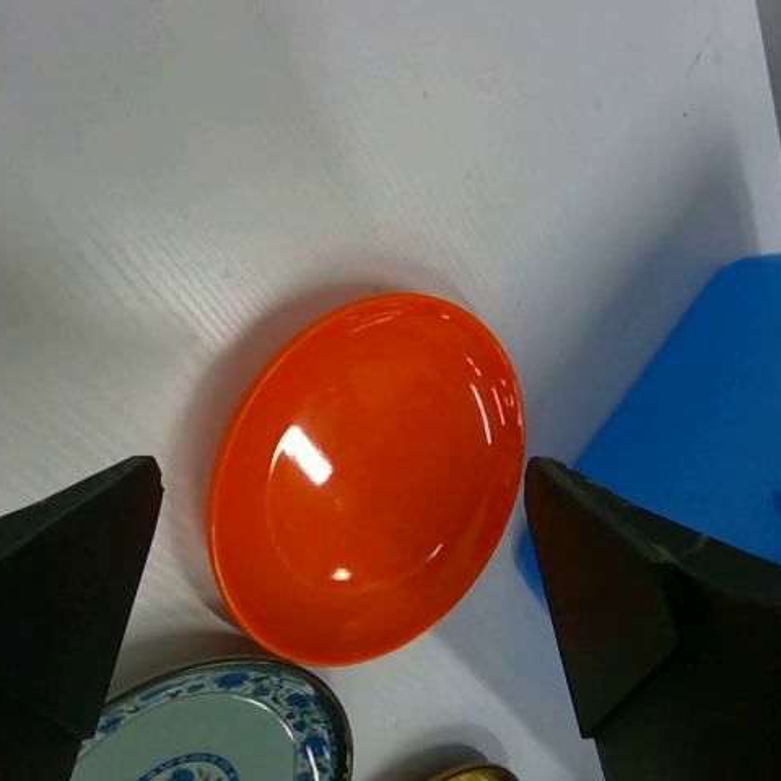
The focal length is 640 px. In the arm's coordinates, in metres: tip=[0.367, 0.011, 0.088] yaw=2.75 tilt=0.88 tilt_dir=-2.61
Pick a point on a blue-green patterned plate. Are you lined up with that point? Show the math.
Blue-green patterned plate: pixel (235, 719)
Where the gripper would land if lowered straight down: (232, 412)
Error right in the image ≈ -0.001 m
Error up in the image ≈ -0.126 m
Image right, in the arm's axes = (cos(yaw), sin(yaw)) = (cos(2.75), sin(2.75)) = (-0.924, 0.382)
Image up, in the arm's axes = (-sin(yaw), cos(yaw)) = (-0.382, -0.924)
Move = error right * image right + error up * image up = -0.001 * (-0.924, 0.382) + (-0.126) * (-0.382, -0.924) = (0.049, 0.116) m
Target = tip + move = (0.367, 0.011) + (0.049, 0.116) = (0.416, 0.127) m
Distance to move = sqrt(0.049^2 + 0.116^2) = 0.126 m
Lined up (within 0.02 m)? 0.126 >= 0.02, so no
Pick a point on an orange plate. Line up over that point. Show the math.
Orange plate: pixel (365, 480)
Where the gripper would land if lowered straight down: (232, 412)
Error right in the image ≈ 0.060 m
Error up in the image ≈ -0.040 m
Image right, in the arm's axes = (cos(yaw), sin(yaw)) = (cos(2.75), sin(2.75)) = (-0.924, 0.382)
Image up, in the arm's axes = (-sin(yaw), cos(yaw)) = (-0.382, -0.924)
Move = error right * image right + error up * image up = 0.060 * (-0.924, 0.382) + (-0.040) * (-0.382, -0.924) = (-0.040, 0.060) m
Target = tip + move = (0.367, 0.011) + (-0.040, 0.060) = (0.327, 0.071) m
Distance to move = sqrt((-0.040)^2 + 0.060^2) = 0.072 m
Lined up before moving (within 0.02 m)? 0.072 >= 0.02, so no
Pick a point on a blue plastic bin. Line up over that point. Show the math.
Blue plastic bin: pixel (749, 435)
Where the gripper would land if lowered straight down: (232, 412)
Error right in the image ≈ 0.213 m
Error up in the image ≈ -0.030 m
Image right, in the arm's axes = (cos(yaw), sin(yaw)) = (cos(2.75), sin(2.75)) = (-0.924, 0.382)
Image up, in the arm's axes = (-sin(yaw), cos(yaw)) = (-0.382, -0.924)
Move = error right * image right + error up * image up = 0.213 * (-0.924, 0.382) + (-0.030) * (-0.382, -0.924) = (-0.185, 0.109) m
Target = tip + move = (0.367, 0.011) + (-0.185, 0.109) = (0.182, 0.120) m
Distance to move = sqrt((-0.185)^2 + 0.109^2) = 0.215 m
Lined up before moving (within 0.02 m)? 0.215 >= 0.02, so no
